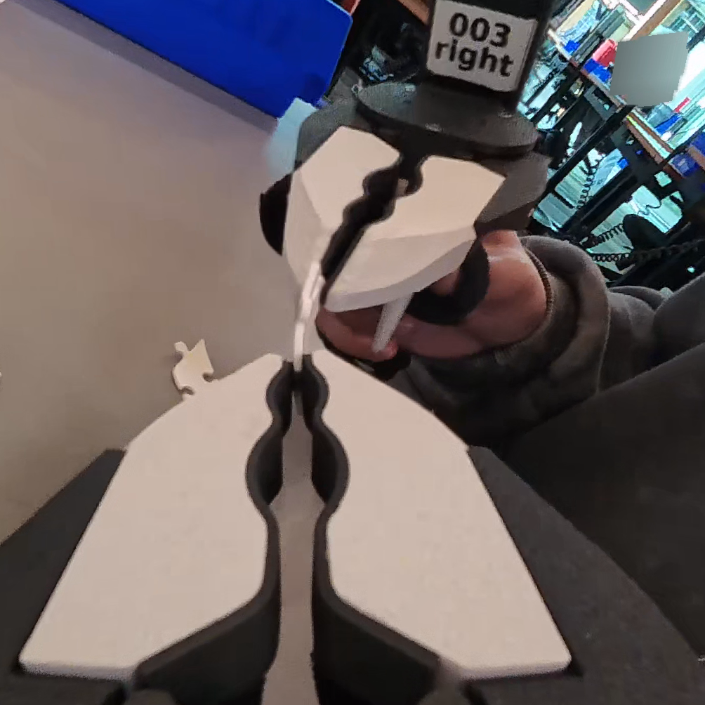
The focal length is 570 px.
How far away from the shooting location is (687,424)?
10.97 inches

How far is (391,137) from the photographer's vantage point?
22.3 centimetres

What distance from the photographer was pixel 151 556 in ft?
0.235

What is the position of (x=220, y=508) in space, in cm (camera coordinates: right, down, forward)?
(-2.0, 2.4, 8.0)

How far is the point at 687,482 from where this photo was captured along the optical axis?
26.0 cm

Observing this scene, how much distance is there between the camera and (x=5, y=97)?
0.309 meters

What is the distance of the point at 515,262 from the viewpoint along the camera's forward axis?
26.8 centimetres

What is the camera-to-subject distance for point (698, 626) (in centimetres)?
21.9

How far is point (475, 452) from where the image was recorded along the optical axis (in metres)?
0.096

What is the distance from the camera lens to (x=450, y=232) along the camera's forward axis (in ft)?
0.572

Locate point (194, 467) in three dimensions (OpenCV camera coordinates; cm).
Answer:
(-2.6, 1.9, 8.8)
